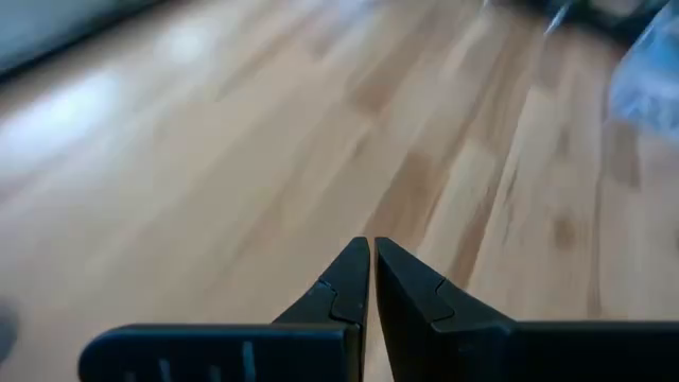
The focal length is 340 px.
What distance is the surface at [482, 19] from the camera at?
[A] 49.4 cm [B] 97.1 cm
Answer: A
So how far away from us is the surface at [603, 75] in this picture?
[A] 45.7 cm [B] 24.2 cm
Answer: A
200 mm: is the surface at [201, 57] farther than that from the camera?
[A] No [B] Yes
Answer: B
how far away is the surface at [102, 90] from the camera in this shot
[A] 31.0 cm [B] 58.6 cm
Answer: A
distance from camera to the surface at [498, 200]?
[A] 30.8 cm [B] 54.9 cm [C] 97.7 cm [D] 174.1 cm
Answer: A
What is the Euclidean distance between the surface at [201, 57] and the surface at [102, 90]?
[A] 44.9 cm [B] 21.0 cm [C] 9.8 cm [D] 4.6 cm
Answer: C
